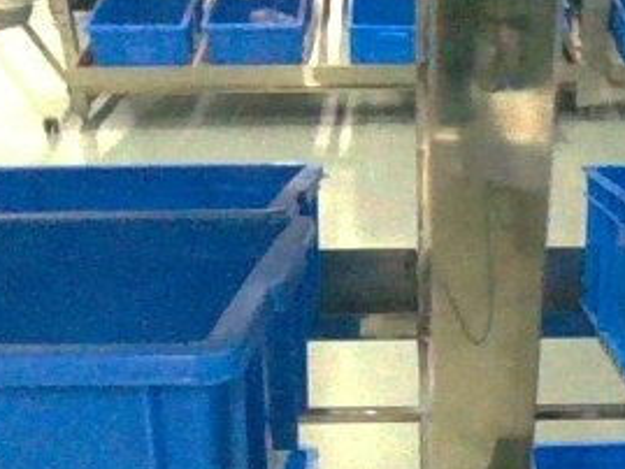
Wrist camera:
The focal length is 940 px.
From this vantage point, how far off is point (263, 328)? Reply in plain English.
Point (263, 328) appears at a camera distance of 20.1in.
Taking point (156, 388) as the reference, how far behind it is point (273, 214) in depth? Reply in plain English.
Compared with point (156, 388), point (273, 214) is farther from the lens by 13.2in.
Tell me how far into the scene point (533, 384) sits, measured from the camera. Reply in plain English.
The distance from the camera to point (533, 384) is 12.5in.
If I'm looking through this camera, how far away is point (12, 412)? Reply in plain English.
The distance between the lens and point (12, 412) is 17.6in.
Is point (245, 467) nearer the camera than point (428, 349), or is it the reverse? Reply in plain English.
Between point (245, 467) and point (428, 349), the one more in the foreground is point (428, 349).
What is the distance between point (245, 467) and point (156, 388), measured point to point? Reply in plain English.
Between point (245, 467) and point (156, 388), the distance is 2.9in.
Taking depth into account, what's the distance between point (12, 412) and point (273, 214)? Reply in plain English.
From point (12, 412) to point (273, 214) it is 14.0in.
